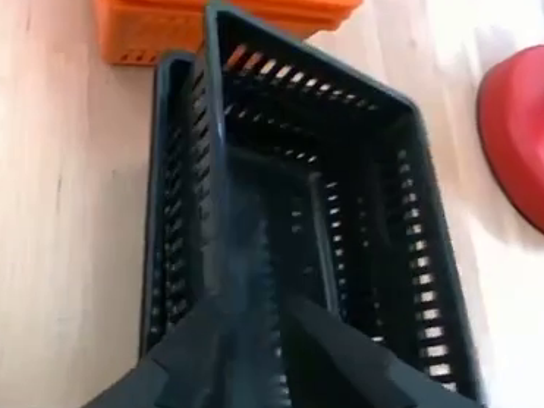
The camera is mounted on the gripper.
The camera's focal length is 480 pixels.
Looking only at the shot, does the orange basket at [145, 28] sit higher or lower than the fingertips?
Higher.
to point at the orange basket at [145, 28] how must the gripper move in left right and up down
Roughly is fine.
Left: 4 cm, then up: 7 cm.
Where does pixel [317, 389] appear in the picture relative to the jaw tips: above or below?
Below.
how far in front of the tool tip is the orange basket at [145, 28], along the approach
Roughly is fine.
13 cm.
